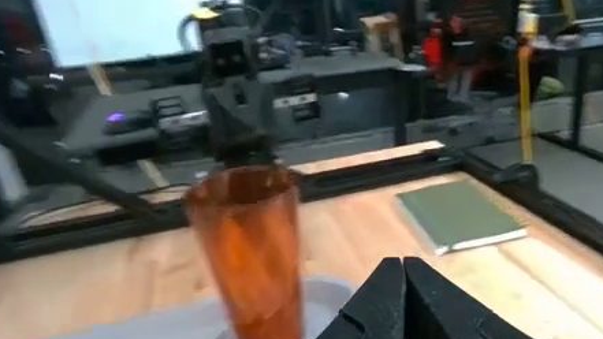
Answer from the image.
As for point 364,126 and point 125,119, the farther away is point 364,126.
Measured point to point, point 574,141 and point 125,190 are three hundred thirty-seven centimetres apart.
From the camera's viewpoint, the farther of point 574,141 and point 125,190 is point 574,141.
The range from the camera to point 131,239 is sixty-seven centimetres.
